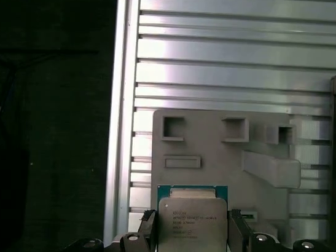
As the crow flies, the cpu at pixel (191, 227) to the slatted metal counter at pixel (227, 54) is 31.2 cm.
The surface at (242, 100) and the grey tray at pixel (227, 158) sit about 9.5 cm from each other.
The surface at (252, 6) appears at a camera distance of 39.1 cm.
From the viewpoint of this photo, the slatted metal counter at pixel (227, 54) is 39.1 cm away.
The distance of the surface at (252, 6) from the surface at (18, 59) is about 120.9 cm.
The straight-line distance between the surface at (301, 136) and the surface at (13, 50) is 113.9 cm.
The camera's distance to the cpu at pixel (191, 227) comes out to 15.0 cm.
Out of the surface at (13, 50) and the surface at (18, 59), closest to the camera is the surface at (13, 50).
